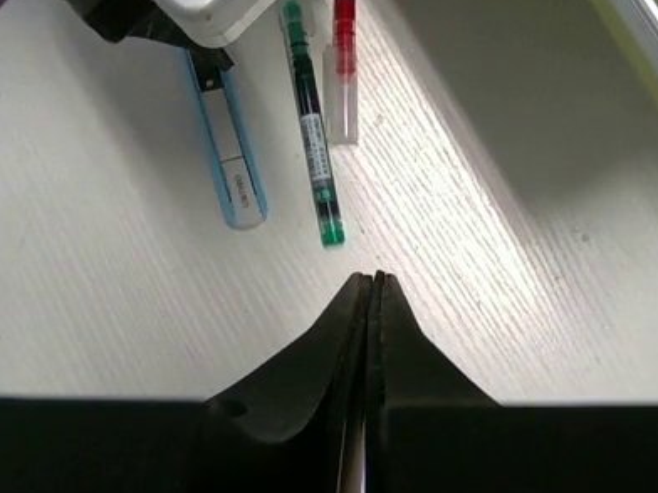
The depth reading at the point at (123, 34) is 184 millimeters.
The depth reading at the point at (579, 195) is 291 millimeters.
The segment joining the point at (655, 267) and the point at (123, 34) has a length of 239 millimeters.
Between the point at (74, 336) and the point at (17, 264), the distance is 41 millimeters.
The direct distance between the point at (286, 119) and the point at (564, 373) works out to 169 millimeters.
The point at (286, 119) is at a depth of 301 millimeters.
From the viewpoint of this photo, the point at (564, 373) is 285 millimeters away.
